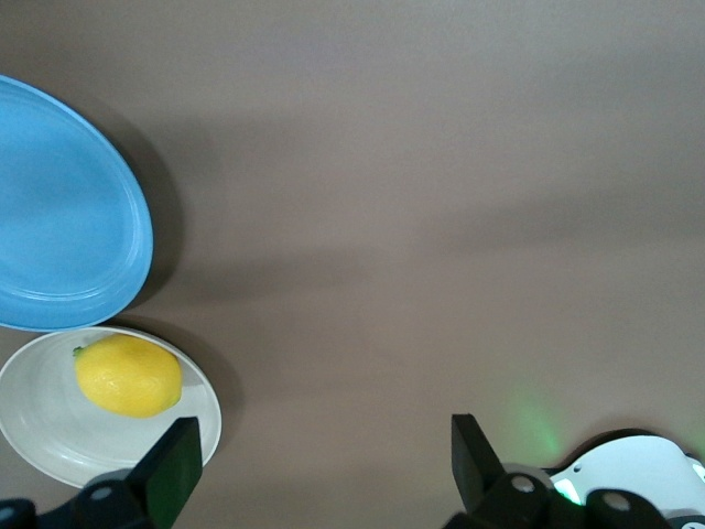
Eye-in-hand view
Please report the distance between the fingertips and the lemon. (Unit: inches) About 9.7 in.
